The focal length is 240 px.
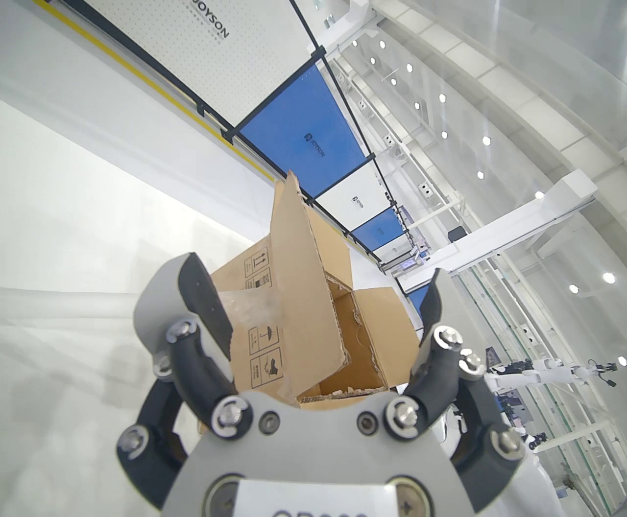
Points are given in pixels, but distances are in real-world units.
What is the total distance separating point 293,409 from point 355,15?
27.680 ft

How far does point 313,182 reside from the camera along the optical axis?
10.185 feet

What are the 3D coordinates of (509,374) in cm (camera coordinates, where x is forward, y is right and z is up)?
(168.4, 143.6, -87.9)

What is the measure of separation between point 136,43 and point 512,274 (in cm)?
866.1

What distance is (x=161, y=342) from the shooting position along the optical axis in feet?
0.266

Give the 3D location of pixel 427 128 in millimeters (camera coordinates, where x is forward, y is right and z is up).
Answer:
(7177, 3379, 4080)

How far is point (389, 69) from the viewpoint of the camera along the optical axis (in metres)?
7.089

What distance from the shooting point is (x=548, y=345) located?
5.720 meters

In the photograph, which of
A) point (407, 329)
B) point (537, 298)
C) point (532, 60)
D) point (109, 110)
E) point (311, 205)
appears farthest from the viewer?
point (537, 298)

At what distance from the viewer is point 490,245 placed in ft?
19.168

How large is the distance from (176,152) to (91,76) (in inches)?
21.90

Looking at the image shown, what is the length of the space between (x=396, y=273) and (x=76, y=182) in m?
6.895

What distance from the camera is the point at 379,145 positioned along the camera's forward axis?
6606mm

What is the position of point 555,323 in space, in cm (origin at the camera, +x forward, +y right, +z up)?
(571.9, 617.4, -172.1)

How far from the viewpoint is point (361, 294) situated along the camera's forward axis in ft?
1.890

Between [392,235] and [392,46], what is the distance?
6185 mm

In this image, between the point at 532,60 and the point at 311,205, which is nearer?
the point at 311,205

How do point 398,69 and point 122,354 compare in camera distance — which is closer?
point 122,354

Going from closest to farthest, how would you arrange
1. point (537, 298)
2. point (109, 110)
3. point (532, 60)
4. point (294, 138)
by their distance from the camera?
point (109, 110) < point (294, 138) < point (532, 60) < point (537, 298)

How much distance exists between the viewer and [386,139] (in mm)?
6648

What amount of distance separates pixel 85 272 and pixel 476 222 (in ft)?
26.153

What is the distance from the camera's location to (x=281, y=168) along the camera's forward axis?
9.091 ft

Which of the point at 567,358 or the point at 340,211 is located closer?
the point at 340,211
